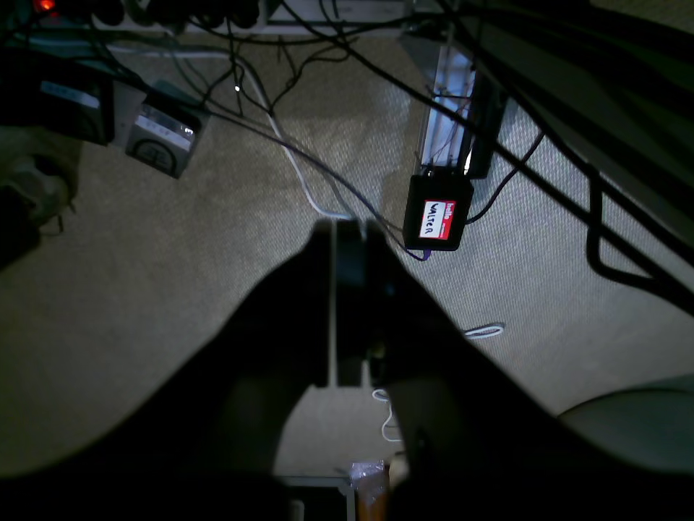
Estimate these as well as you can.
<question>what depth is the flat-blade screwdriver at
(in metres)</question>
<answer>no flat-blade screwdriver visible</answer>
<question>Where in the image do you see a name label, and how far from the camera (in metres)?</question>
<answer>column 438, row 218, 0.668 m</answer>
